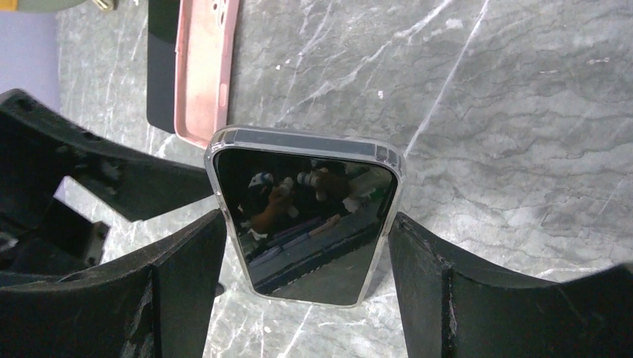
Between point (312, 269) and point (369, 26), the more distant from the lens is point (369, 26).
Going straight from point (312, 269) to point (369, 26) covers 5.9 inches.
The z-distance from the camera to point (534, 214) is 6.2 inches.
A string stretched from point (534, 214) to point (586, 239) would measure 0.9 inches.
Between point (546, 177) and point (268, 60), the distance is 8.1 inches.
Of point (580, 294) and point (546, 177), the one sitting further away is point (546, 177).
